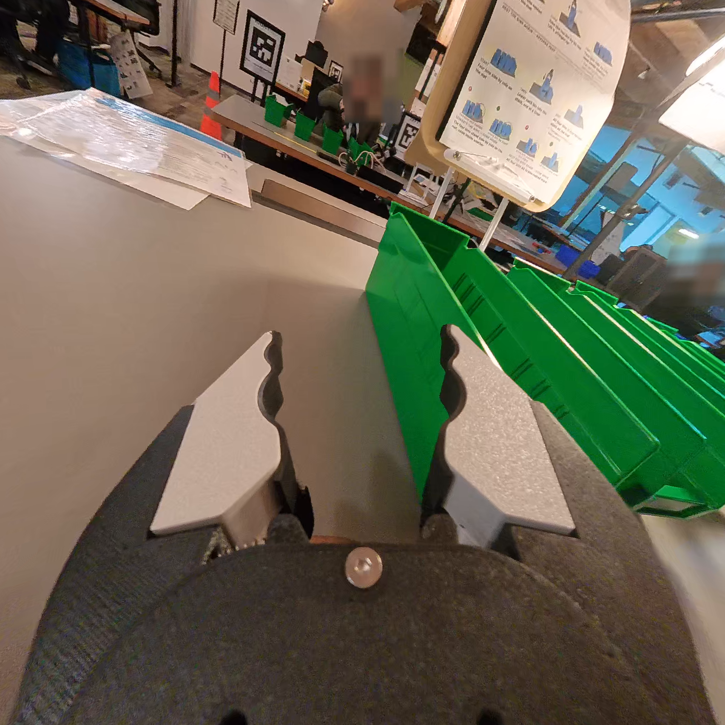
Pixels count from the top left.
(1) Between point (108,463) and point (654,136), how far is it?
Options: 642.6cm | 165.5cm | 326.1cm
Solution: 642.6cm
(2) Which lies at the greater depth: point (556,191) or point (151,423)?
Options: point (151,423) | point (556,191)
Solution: point (556,191)
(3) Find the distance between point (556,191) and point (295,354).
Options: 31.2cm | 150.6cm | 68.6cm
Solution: 68.6cm
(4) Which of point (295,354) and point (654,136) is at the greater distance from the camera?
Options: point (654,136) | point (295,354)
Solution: point (654,136)
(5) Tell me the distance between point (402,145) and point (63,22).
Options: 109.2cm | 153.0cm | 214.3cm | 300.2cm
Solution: 300.2cm
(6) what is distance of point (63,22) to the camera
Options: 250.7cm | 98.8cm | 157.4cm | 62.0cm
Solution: 250.7cm
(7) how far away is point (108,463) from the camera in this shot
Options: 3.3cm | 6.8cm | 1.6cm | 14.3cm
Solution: 14.3cm
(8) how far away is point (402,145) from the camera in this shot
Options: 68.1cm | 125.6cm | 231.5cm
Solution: 231.5cm
